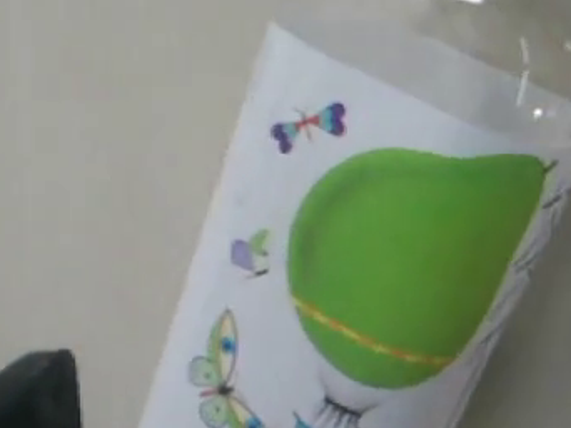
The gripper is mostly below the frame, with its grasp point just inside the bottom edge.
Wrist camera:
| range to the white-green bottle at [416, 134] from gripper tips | 45 mm. |
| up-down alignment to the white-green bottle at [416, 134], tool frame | Up: 34 mm. |
